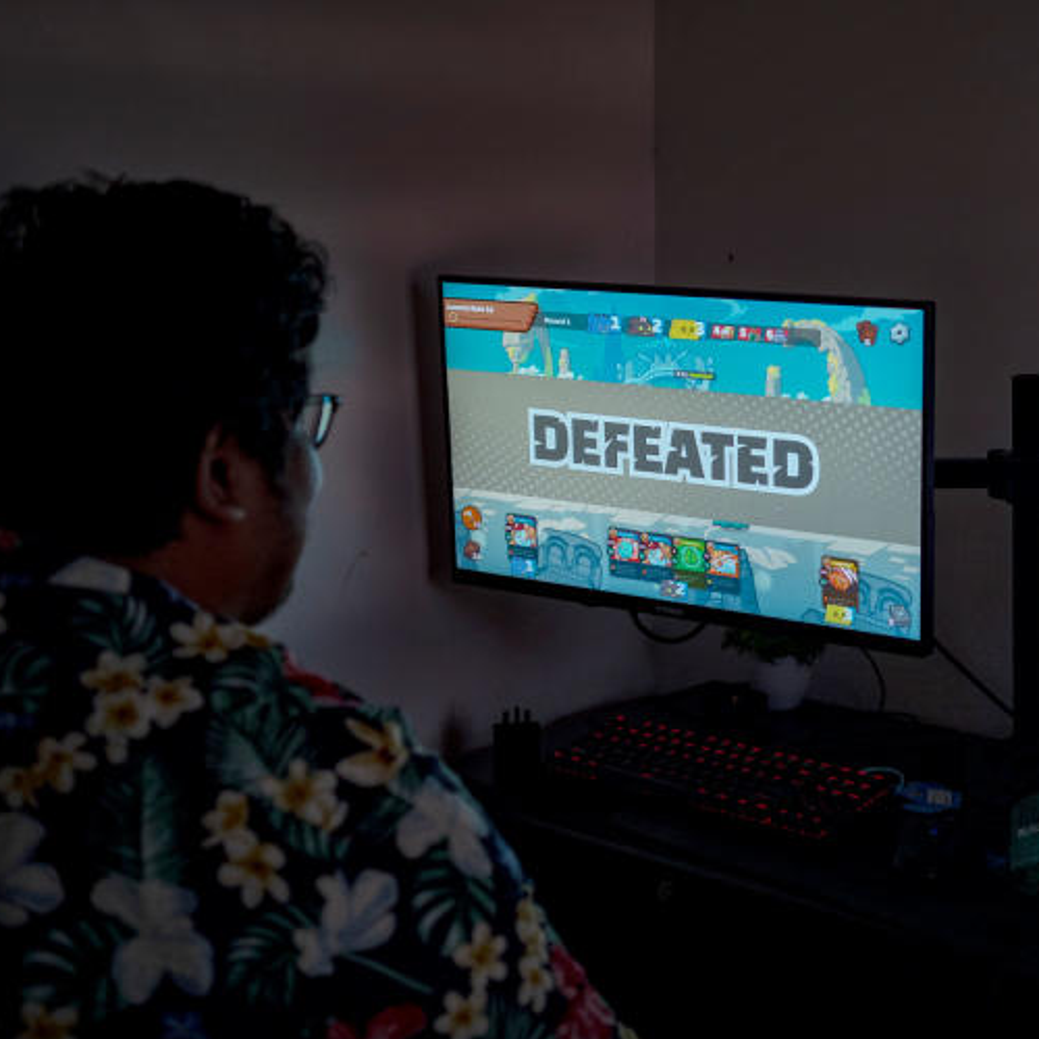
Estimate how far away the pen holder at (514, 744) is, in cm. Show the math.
Endpoints: (517, 706), (517, 792)
Real size ≈ 9.8 cm
Size in the image = 792 - 706 = 86 px
Focal length ≈ 1680 px
Depth = focal length · real size / size in the image = 1680 · 9.8 / 86 = 191.4 cm
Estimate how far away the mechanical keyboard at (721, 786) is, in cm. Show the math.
Endpoints: (570, 741), (883, 815)
Real size ≈ 34.9 cm
Size in the image = √((883 - 570)² + (815 - 741)²) = 322 px
Depth = focal length · real size / size in the image = 1680 · 34.9 / 322 = 182.1 cm
